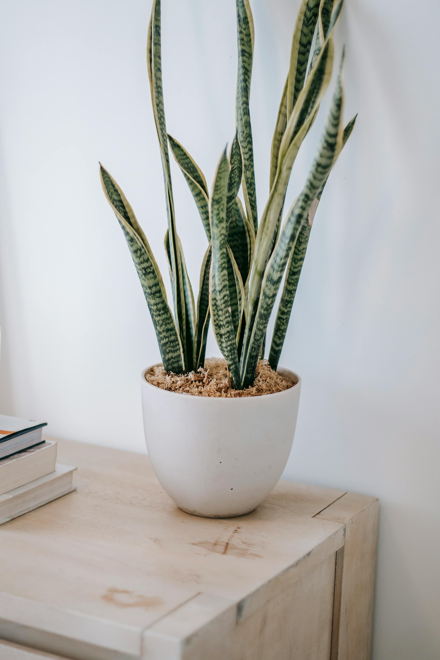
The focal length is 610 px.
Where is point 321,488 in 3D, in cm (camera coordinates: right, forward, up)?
(14, 88, -22)

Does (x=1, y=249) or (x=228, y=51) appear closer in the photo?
(x=228, y=51)

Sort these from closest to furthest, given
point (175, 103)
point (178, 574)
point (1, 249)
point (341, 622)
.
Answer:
point (178, 574), point (341, 622), point (175, 103), point (1, 249)

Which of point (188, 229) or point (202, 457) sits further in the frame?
point (188, 229)

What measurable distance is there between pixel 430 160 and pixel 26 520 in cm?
67

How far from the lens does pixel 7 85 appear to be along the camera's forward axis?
1.05 meters

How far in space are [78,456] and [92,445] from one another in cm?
6

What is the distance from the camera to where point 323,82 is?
0.58 m

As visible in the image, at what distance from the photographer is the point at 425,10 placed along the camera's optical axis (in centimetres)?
75

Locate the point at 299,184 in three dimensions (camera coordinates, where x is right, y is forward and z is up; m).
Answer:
(0.11, 0.85, 0.20)

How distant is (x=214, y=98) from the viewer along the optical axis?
892 millimetres

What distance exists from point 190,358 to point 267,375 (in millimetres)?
104

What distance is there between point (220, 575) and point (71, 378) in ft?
1.81

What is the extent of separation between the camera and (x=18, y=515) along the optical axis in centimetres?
76

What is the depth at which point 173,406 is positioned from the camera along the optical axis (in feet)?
2.33

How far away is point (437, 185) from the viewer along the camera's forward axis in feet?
2.54

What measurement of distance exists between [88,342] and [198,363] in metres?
0.32

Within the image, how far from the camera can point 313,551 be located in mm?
687

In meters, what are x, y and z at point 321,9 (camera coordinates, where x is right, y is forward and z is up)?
(0.13, 0.74, 0.40)

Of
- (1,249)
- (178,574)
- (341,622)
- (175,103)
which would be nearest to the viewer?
(178,574)

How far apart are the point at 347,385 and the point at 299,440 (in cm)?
11

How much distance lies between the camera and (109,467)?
94 cm

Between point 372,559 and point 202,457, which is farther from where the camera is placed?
point 372,559
